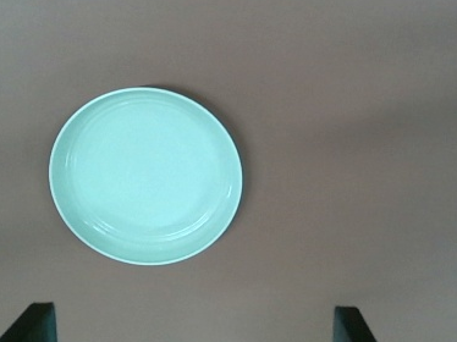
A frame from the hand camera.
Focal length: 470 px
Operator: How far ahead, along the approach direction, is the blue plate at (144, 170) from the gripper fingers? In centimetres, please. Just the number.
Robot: 34.1
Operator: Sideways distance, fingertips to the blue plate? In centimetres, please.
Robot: left: 7.7
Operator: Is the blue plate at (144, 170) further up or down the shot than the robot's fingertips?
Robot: up
